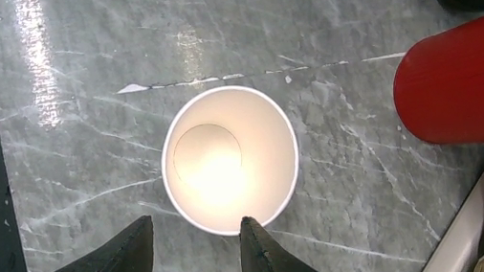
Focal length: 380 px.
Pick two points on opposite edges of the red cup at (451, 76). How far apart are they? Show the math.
True size ≈ 9.7 cm
Endpoints: (451, 30), (451, 143)
Size in pixels = 143 - 30 = 113 px
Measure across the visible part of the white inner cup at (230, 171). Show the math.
True size ≈ 9.1 cm
Endpoints: (230, 86), (230, 235)
Size in pixels = 235 - 86 = 149 px
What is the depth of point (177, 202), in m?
0.23
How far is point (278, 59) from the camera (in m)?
0.34
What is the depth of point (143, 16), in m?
0.32
